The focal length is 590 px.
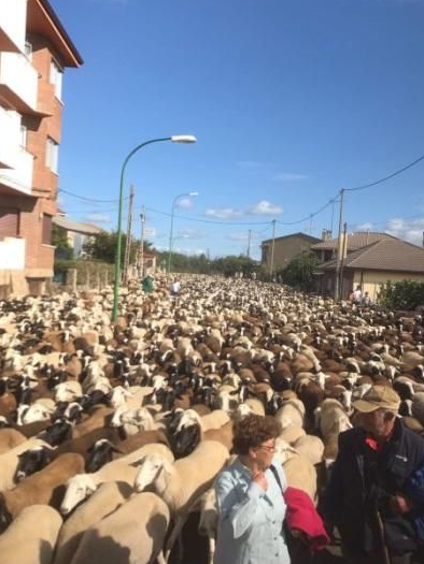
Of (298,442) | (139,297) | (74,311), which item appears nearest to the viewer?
(298,442)

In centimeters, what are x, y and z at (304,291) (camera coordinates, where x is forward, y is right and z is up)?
(6289, 996, -106)

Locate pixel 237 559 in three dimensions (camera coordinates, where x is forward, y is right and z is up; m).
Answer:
(3.33, 0.15, -1.60)

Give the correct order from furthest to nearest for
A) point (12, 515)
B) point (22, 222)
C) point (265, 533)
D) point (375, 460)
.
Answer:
point (22, 222), point (12, 515), point (375, 460), point (265, 533)

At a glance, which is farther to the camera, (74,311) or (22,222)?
(22,222)

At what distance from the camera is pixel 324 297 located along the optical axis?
48793 millimetres

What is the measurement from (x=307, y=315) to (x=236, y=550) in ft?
83.4

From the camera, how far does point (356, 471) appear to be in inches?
162

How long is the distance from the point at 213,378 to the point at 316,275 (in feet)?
175

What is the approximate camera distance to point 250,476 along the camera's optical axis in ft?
11.2

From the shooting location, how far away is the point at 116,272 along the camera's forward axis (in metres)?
21.2

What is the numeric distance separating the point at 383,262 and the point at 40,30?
31.6 meters

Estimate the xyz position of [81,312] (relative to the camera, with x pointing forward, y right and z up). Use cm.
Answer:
(2279, -503, -117)

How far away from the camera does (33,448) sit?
6.83m

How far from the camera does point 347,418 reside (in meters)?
9.20

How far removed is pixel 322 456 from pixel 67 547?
3.92m

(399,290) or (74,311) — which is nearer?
(74,311)

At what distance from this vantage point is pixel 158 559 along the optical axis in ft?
18.0

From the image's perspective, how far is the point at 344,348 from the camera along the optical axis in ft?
59.6

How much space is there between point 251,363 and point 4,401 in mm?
6998

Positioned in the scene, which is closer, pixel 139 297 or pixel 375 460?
pixel 375 460

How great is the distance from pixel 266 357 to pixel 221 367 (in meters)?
2.11

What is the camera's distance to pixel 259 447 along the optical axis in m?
3.42
